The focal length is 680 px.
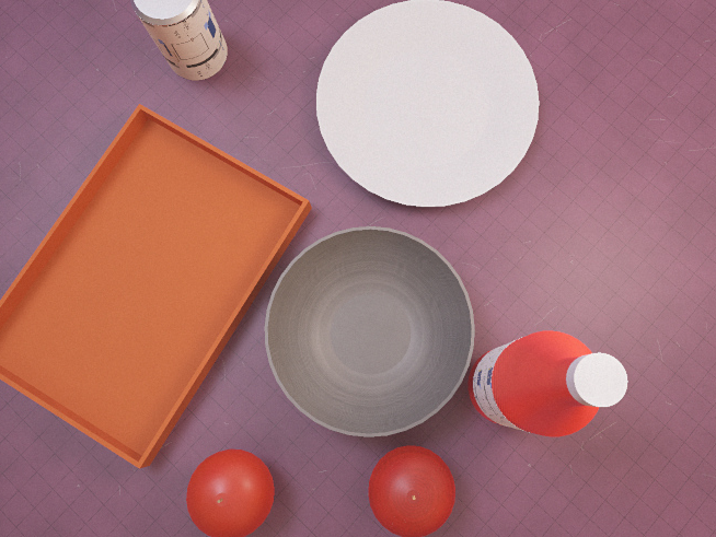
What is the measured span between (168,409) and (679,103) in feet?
2.051

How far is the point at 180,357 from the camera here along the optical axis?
68.9cm

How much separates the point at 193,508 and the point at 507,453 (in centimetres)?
29.7

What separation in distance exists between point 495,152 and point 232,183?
0.916 ft

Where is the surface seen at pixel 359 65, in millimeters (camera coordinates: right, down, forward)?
(2, -222, 733)

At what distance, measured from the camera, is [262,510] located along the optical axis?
2.003 feet

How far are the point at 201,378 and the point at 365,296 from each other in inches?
7.11

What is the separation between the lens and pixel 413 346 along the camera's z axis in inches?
26.81

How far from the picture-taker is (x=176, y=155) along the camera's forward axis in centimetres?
72.8

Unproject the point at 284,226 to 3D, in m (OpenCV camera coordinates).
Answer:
(-0.077, -0.044, 0.710)

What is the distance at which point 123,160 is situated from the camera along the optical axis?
0.730 m

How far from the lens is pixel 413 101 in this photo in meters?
0.729

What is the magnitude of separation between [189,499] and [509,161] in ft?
1.467

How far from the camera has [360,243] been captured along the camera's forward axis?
0.665 metres

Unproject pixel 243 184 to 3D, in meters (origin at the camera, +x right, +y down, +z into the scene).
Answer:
(-0.121, -0.089, 0.720)

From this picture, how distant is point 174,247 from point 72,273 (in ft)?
0.350

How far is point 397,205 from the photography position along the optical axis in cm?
71.3

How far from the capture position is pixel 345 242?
0.661 m
